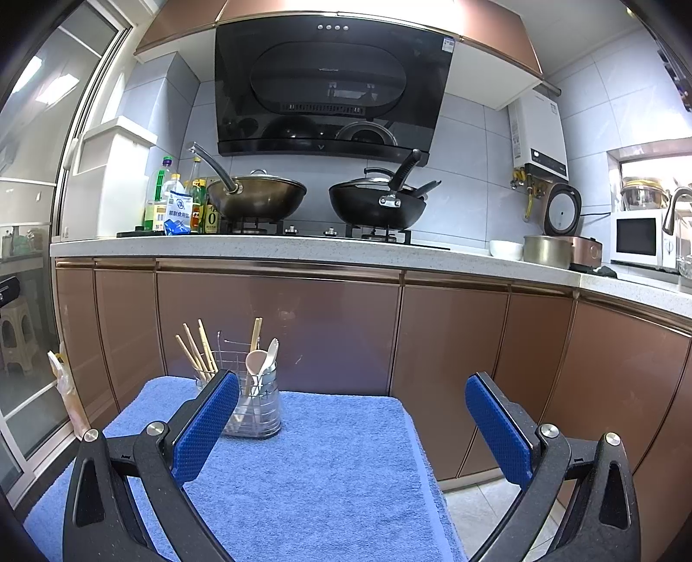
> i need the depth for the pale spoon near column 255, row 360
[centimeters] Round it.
41 centimeters.
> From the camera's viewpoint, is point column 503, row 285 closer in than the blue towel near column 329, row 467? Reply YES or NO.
NO.
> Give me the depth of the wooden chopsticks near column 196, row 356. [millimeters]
371 millimeters.
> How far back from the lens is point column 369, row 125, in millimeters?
874 millimeters.
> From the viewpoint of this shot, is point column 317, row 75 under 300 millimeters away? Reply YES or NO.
NO.
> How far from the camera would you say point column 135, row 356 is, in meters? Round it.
0.52 meters.
